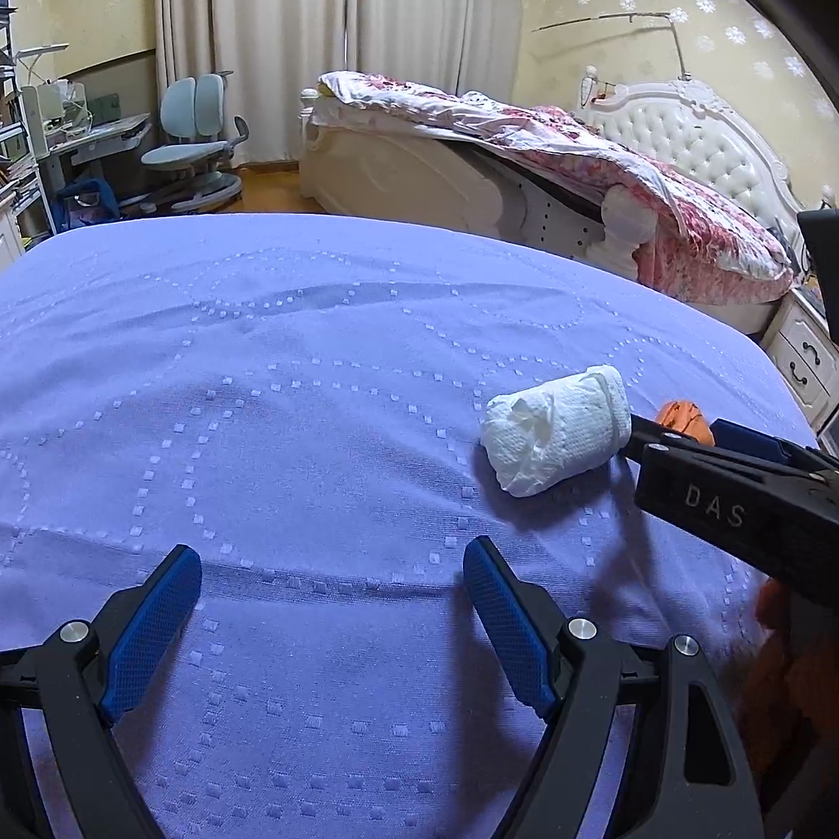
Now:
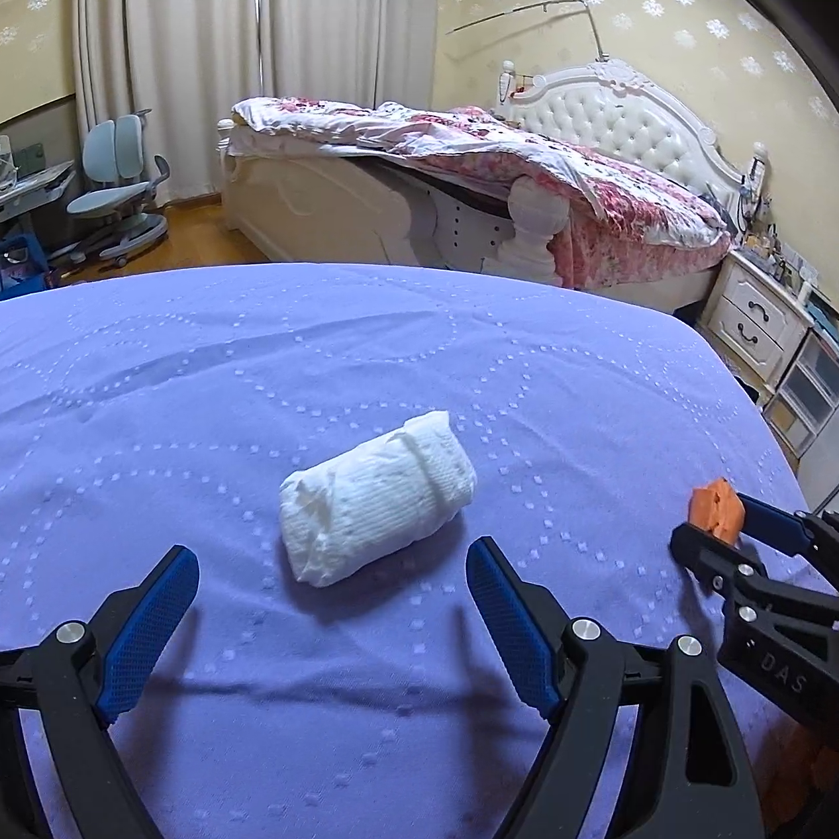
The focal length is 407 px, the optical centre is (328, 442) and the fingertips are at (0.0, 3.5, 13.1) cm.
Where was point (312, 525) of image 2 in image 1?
[529, 438]
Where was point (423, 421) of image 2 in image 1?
[605, 368]
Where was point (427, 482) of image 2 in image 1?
[611, 417]
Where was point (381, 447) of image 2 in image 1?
[581, 381]
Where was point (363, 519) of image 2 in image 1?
[573, 436]
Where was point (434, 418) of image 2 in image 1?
[609, 368]
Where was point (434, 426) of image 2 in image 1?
[612, 374]
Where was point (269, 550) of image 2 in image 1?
[465, 464]
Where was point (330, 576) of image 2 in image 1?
[542, 484]
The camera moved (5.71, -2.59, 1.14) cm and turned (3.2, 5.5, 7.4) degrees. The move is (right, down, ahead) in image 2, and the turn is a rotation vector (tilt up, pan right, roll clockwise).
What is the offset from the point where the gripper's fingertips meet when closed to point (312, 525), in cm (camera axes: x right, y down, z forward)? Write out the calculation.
Match in image 1: (529, 438)
Lens distortion: too large to triangulate
Depth by eye ≈ 11.3 cm
Right of the camera = (x - centre x) · depth / focal length = (312 - 328) · 11.3 / 407 = -0.4 cm
Down from the camera = (y - centre y) · depth / focal length = (525 - 442) · 11.3 / 407 = 2.3 cm
Offset = (right, down, depth) - fingertips = (-0.4, 2.3, 11.3) - (0.0, 3.5, 13.1) = (-0.4, -1.2, -1.8) cm
Would the fingertips close on that exact spot? maybe
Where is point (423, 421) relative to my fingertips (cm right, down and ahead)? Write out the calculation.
Match in image 1: (605, 368)
Lens distortion: too large to triangulate
Depth by eye ≈ 12.3 cm
Right of the camera = (x - centre x) · depth / focal length = (423 - 328) · 12.3 / 407 = 2.9 cm
Down from the camera = (y - centre y) · depth / focal length = (421 - 442) · 12.3 / 407 = -0.6 cm
Offset = (right, down, depth) - fingertips = (2.9, -0.6, 12.3) - (0.0, 3.5, 13.1) = (2.9, -4.1, -0.8) cm
Would the fingertips close on that exact spot? no
